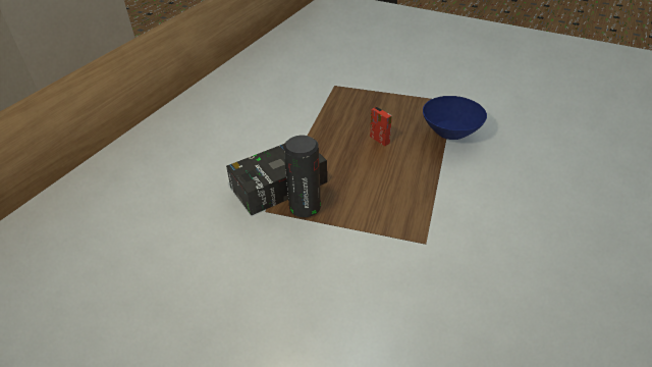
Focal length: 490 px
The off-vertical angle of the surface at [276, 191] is 0°.
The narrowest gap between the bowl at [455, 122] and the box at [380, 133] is 71 millimeters.
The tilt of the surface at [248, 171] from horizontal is 0°.
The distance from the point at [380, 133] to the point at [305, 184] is 249 millimeters.
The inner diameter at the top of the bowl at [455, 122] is 119 millimeters.
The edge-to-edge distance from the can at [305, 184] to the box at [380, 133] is 196 millimeters.
